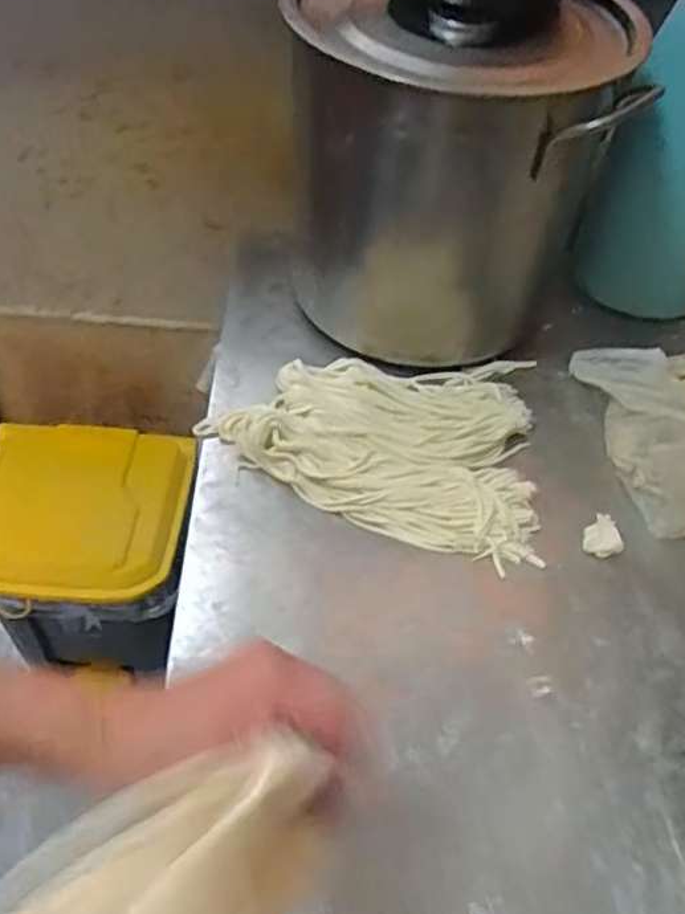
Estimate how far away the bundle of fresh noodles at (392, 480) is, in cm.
64.8
